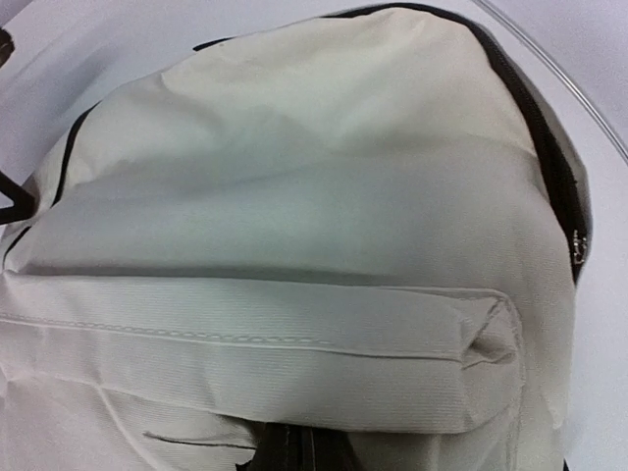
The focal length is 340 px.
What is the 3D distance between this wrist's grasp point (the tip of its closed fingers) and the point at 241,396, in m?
0.024

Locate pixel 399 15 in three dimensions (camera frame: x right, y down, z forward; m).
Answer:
(0.081, -0.192, 0.244)

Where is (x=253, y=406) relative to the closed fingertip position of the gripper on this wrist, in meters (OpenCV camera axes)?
(-0.019, 0.003, 0.003)

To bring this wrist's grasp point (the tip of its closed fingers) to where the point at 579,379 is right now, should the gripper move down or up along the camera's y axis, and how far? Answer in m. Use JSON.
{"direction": "down", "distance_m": 0.060}

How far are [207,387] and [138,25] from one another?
1.017 feet

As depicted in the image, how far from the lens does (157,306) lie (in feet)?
0.419

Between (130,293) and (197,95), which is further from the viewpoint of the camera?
(197,95)

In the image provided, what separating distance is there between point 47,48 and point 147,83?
0.534ft

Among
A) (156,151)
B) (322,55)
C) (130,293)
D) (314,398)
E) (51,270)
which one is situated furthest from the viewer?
(322,55)

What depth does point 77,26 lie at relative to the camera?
9.75 inches

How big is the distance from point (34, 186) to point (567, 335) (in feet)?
1.280

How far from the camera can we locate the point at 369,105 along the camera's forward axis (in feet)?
0.747

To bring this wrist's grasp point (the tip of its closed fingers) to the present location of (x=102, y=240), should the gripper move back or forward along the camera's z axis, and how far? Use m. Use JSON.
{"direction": "forward", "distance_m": 0.077}

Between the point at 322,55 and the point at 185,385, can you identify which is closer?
the point at 185,385

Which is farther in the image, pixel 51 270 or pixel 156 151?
pixel 156 151

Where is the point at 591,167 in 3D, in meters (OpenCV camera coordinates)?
(0.261, -0.064, 0.231)

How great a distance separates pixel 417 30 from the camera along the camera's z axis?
0.244m

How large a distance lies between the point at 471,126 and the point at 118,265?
0.252 meters

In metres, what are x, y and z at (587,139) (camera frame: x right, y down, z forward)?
(0.268, -0.092, 0.237)

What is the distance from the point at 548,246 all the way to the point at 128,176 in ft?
0.886

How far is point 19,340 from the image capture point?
0.464 feet

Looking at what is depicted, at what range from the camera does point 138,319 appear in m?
0.128

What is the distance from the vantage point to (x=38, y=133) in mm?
221

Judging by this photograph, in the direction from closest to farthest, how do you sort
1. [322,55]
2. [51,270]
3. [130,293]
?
[130,293]
[51,270]
[322,55]

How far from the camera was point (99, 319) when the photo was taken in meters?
0.134

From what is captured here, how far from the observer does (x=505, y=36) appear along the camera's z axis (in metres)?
0.257

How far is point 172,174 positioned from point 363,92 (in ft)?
0.481
